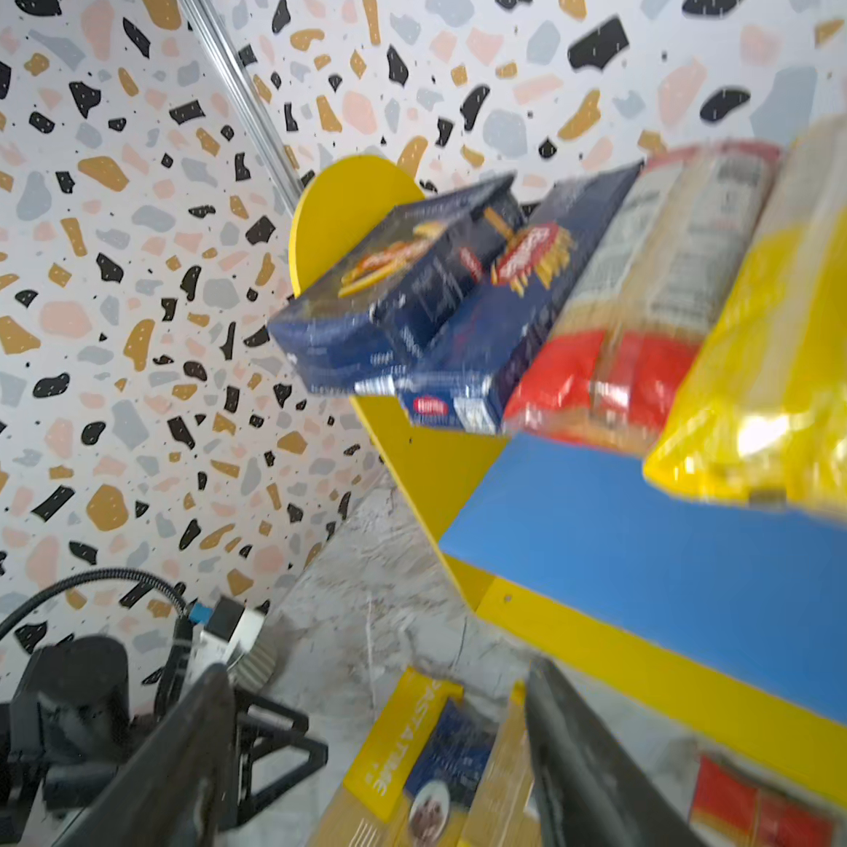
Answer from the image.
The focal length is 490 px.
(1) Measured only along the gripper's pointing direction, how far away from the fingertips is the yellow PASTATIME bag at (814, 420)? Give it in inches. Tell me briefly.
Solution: 3 inches from the fingertips.
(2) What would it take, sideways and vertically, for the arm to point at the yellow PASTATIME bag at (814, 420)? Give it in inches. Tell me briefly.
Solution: Jog 5 inches right and 1 inch up.
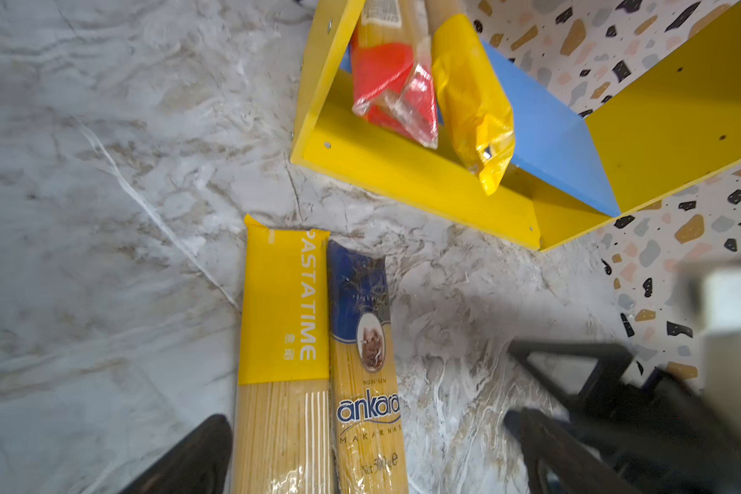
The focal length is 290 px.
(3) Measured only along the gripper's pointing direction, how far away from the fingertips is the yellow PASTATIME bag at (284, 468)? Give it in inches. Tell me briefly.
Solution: 3 inches from the fingertips.
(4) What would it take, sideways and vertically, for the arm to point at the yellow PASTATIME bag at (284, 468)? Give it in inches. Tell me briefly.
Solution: Jog 3 inches left and 6 inches down.
